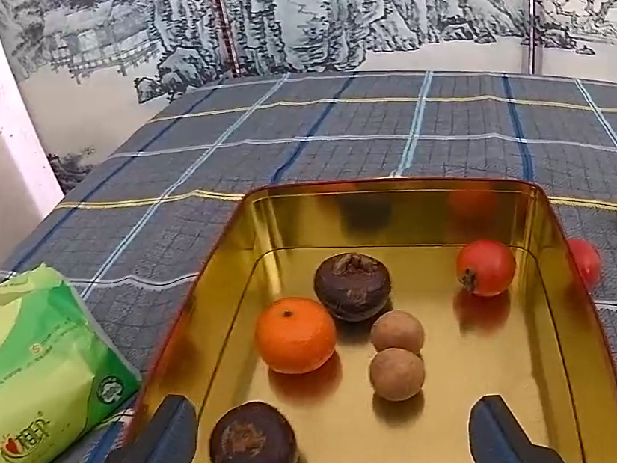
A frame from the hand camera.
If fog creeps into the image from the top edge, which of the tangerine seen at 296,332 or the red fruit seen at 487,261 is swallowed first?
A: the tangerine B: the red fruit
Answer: B
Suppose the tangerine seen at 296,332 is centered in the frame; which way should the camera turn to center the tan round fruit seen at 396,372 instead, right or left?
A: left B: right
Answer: B
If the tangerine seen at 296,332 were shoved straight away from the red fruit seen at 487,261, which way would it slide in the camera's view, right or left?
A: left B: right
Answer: A
